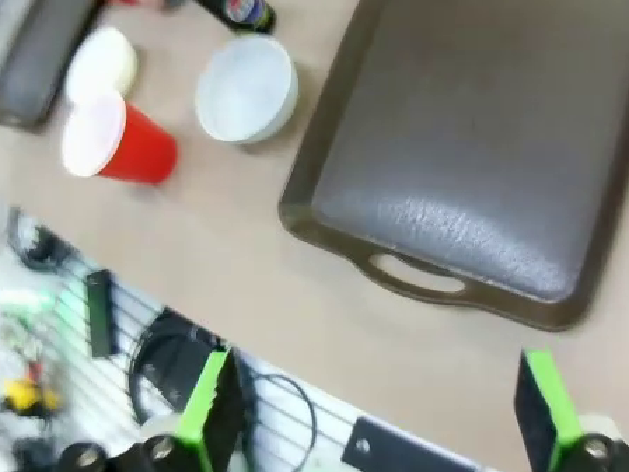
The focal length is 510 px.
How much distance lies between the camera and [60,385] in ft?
2.76

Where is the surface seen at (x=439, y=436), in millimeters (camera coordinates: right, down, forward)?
(101, 169, 395)

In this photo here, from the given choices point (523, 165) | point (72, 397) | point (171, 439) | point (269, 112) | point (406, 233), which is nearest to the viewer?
point (171, 439)

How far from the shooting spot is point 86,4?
2.399ft

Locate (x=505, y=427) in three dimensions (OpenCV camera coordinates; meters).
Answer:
(0.150, 0.157, 0.371)

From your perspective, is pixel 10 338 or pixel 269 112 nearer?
pixel 269 112

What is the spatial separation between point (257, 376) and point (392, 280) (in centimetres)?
32.9

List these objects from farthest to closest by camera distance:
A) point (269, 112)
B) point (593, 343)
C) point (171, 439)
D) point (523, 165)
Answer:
point (269, 112)
point (523, 165)
point (593, 343)
point (171, 439)

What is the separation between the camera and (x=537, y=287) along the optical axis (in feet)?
1.23

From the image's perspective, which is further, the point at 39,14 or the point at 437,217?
the point at 39,14

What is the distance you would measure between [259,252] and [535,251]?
0.26m

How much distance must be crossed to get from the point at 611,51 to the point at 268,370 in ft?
1.77

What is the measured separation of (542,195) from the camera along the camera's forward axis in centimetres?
38.1

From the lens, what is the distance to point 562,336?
0.36 metres

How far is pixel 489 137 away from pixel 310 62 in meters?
0.21

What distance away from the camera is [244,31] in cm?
53.1

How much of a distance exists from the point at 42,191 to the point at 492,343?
67.2 cm

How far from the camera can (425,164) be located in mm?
431

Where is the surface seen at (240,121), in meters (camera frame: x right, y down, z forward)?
(-0.081, -0.123, 0.535)

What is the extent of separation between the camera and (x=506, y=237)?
0.39 metres

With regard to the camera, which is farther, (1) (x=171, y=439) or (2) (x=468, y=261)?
(2) (x=468, y=261)

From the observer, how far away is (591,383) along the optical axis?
34.3cm

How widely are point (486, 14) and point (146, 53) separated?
45.5cm
